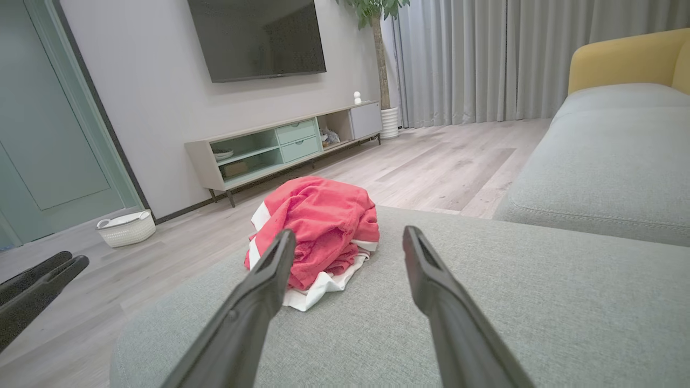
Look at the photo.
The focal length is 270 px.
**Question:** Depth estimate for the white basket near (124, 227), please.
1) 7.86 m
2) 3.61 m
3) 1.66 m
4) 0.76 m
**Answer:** 3

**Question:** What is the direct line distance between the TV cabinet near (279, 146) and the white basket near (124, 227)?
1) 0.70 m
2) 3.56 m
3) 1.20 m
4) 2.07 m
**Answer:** 3

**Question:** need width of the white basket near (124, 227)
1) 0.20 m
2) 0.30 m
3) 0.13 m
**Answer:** 1

